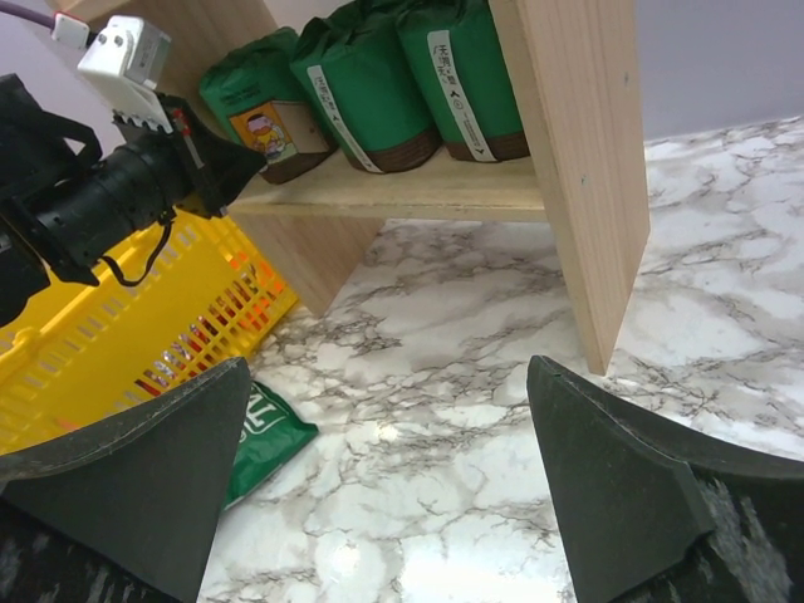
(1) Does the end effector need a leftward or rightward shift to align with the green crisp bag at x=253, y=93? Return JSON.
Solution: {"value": "left"}
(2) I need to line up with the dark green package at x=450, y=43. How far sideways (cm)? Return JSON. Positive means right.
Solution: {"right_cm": 3.7}
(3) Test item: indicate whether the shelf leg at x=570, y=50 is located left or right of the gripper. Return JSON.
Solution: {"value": "right"}
